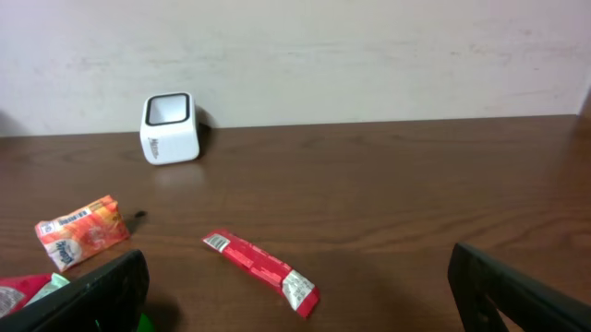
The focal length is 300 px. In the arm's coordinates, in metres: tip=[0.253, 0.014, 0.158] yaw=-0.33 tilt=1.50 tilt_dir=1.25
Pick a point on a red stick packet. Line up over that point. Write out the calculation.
Red stick packet: pixel (241, 252)
Where the gripper would land: below the picture
Offset right in the picture ≈ -0.064 m
Offset up in the picture ≈ 0.155 m
Picture right, in the arm's axes = (cos(yaw), sin(yaw)) = (cos(-0.33), sin(-0.33)) = (0.946, -0.324)
Picture up, in the arm's axes = (-sin(yaw), cos(yaw)) = (0.324, 0.946)
Move = offset right * picture right + offset up * picture up = -0.064 * (0.946, -0.324) + 0.155 * (0.324, 0.946) = (-0.010, 0.167) m
Goal = tip + move = (0.253, 0.014) + (-0.010, 0.167) = (0.243, 0.181) m
Distance to move = sqrt((-0.010)^2 + 0.167^2) = 0.167 m
Lined up before the move (within 0.02 m)? 0.167 >= 0.02, so no
